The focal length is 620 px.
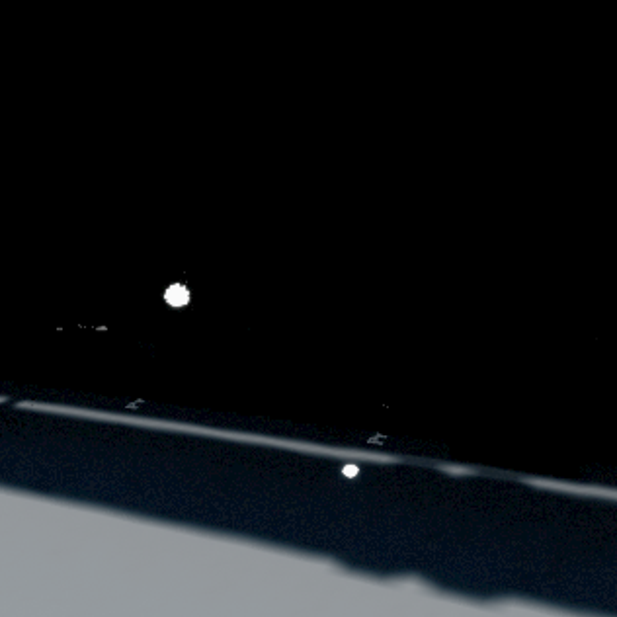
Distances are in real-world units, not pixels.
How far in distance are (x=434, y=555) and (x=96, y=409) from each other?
387 centimetres

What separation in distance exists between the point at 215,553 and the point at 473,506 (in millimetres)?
1855

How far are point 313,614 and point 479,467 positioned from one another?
71.8 inches

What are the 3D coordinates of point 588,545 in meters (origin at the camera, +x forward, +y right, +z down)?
(3.75, 1.84, 1.57)

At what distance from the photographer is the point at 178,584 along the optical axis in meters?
3.93

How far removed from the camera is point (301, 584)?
3776 mm

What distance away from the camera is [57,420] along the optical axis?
6.22 metres

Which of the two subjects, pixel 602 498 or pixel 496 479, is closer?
pixel 602 498

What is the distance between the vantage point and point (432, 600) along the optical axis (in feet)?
11.5

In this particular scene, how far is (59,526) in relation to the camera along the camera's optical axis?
4.67 meters

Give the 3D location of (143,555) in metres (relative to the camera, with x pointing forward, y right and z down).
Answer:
(4.22, -1.14, 1.75)

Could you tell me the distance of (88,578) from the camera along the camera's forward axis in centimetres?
410

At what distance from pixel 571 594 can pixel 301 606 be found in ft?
5.39

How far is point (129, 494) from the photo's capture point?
493 cm

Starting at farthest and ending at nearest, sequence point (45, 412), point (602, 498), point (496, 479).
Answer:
point (45, 412) > point (496, 479) > point (602, 498)

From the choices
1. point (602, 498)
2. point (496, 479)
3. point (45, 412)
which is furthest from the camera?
point (45, 412)

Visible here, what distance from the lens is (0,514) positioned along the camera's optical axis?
4.89 metres

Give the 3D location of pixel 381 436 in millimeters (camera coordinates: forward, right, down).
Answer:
(5247, 641, 1147)

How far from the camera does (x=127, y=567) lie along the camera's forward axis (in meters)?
4.14

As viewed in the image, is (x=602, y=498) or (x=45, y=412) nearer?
(x=602, y=498)

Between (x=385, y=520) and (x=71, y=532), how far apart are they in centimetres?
233

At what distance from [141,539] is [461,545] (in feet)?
7.48
